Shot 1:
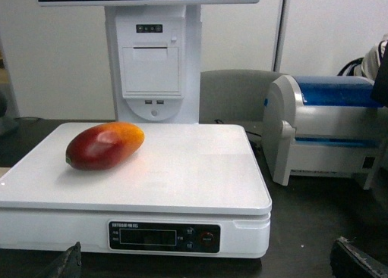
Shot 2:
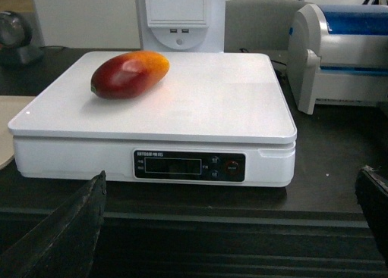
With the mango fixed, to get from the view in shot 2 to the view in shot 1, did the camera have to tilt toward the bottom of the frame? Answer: No.
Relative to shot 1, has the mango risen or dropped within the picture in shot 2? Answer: Risen.
